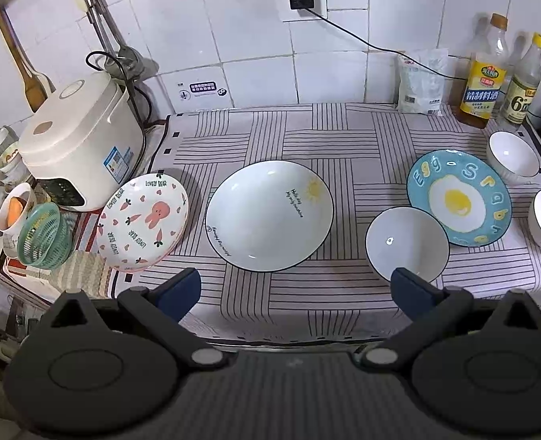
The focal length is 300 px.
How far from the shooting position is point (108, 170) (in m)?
0.474

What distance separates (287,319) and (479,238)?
314mm

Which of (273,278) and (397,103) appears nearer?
(273,278)

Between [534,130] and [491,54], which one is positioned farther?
[534,130]

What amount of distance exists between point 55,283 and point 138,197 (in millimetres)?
243

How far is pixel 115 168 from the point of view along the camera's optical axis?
0.490m

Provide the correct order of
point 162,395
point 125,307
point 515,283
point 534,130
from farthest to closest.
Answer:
1. point 534,130
2. point 515,283
3. point 125,307
4. point 162,395

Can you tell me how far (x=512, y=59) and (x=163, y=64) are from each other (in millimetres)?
749

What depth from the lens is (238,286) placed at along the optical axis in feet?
1.360

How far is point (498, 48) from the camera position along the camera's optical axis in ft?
1.174

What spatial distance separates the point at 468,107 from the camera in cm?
47.9

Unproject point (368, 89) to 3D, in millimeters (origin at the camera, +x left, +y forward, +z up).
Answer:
(-202, 559, 271)

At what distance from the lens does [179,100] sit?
610mm

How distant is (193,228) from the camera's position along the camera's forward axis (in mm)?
474

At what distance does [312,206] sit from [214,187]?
6.96 inches

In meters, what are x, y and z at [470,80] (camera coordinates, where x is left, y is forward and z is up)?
(-0.383, 0.436, 0.265)

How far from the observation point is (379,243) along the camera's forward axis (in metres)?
0.380

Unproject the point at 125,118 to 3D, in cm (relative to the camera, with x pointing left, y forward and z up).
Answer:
(27.9, 50.0, 18.7)

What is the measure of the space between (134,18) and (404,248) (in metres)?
0.624

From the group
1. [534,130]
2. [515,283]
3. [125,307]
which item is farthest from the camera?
[534,130]

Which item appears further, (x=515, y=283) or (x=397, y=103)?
(x=397, y=103)

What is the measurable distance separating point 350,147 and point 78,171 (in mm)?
483

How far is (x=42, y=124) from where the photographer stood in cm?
40.2
